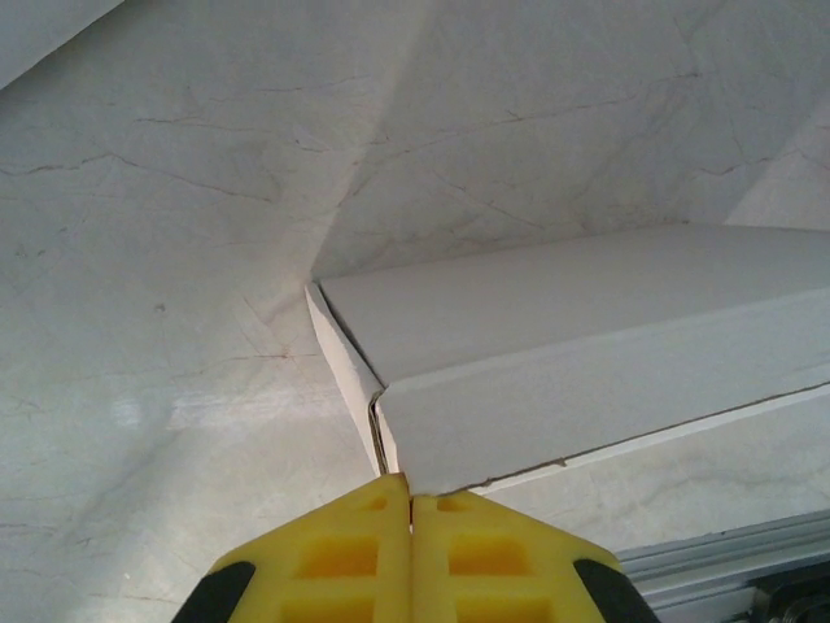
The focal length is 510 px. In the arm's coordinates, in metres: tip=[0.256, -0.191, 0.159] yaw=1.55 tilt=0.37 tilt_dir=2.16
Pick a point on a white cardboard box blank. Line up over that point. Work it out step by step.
White cardboard box blank: at (490, 366)
Where the gripper would land: (310, 321)
Offset right in the picture ≈ 0.026 m
Offset up in the picture ≈ 0.017 m, ignoring height (the point only appears below the landing spot because of the viewpoint)
Picture right, in the arm's axes = (cos(yaw), sin(yaw)) = (cos(1.55), sin(1.55)) = (0.021, 1.000)
Picture up, in the arm's axes = (-sin(yaw), cos(yaw)) = (-1.000, 0.021)
Move = offset right * picture right + offset up * picture up = 0.026 * (0.021, 1.000) + 0.017 * (-1.000, 0.021) = (-0.016, 0.026) m
New position = tip + move = (0.256, -0.191) + (-0.016, 0.026) = (0.240, -0.165) m
Distance to move = sqrt((-0.016)^2 + 0.026^2) = 0.031 m
Lined up already (within 0.02 m)? 0.031 >= 0.02, so no
